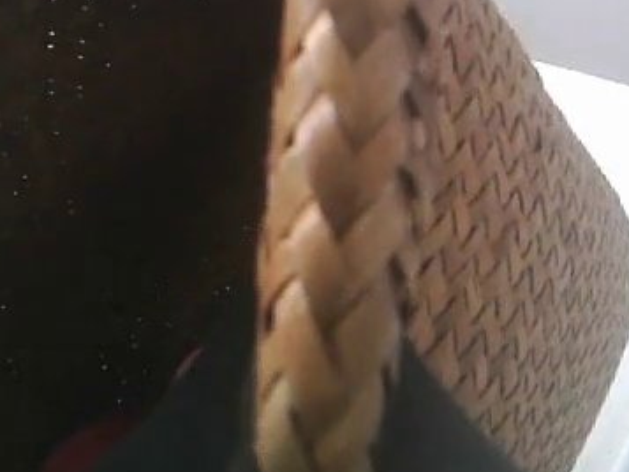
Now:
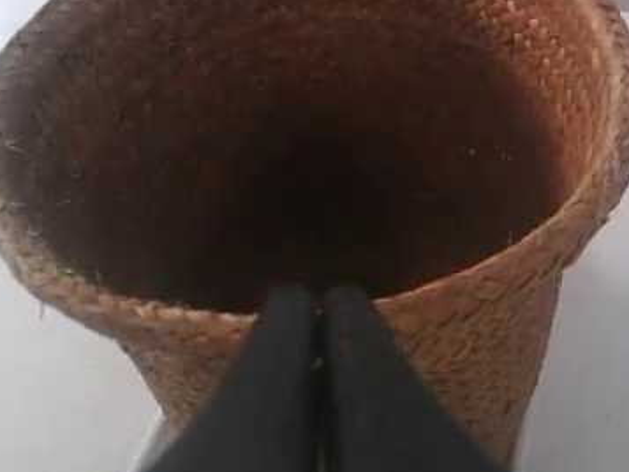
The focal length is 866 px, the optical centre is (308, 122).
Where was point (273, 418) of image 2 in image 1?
on the gripper
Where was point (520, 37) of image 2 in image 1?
out of view
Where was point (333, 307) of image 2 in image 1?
on the gripper
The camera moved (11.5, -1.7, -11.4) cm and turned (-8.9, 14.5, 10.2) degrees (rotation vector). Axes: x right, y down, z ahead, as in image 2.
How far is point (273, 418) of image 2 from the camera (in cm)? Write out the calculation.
Same point in image 1: it moves with the camera, so can't triangulate
Estimated depth ≈ 8.3 cm
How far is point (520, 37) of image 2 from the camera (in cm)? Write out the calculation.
Same point in image 1: out of view, so can't triangulate
Estimated depth ≈ 41.1 cm
